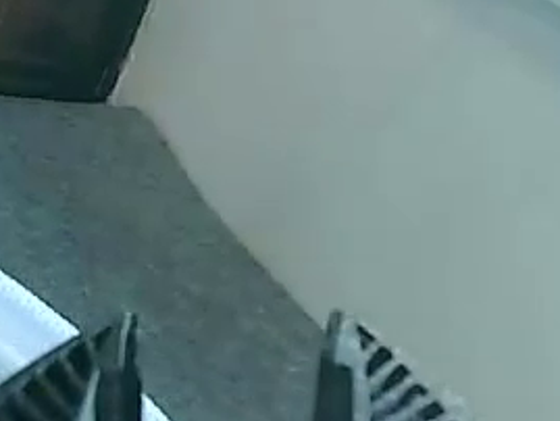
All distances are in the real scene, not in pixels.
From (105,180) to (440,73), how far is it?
0.778ft

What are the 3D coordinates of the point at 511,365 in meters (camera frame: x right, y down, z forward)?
(0.121, 0.081, 0.511)

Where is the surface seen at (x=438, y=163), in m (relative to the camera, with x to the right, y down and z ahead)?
(0.090, -0.027, 0.542)

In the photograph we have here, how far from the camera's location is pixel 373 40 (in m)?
0.575

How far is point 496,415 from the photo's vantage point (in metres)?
0.517

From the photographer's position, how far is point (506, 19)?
507mm

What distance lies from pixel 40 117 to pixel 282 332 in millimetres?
240

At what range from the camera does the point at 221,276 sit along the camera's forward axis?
23.63 inches

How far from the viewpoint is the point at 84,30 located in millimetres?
733

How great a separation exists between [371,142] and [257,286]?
11.9 cm

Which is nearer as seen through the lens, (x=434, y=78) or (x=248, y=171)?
(x=434, y=78)

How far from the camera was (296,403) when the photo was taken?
1.721 feet

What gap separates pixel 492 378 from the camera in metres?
0.518

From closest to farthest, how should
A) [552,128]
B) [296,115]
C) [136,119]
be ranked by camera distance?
1. [552,128]
2. [296,115]
3. [136,119]

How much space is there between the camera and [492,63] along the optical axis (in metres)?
0.515

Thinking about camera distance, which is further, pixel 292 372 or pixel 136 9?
pixel 136 9

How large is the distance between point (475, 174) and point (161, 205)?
0.723 ft

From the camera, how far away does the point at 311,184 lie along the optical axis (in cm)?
61.3

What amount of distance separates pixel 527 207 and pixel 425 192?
0.065 meters

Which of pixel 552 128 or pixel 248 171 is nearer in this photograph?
pixel 552 128

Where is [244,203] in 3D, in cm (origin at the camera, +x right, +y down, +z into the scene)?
(-2.5, -0.5, 66.0)

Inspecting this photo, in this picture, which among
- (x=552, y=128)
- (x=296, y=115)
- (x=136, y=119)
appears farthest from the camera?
(x=136, y=119)

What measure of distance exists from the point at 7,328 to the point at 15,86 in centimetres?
61.0
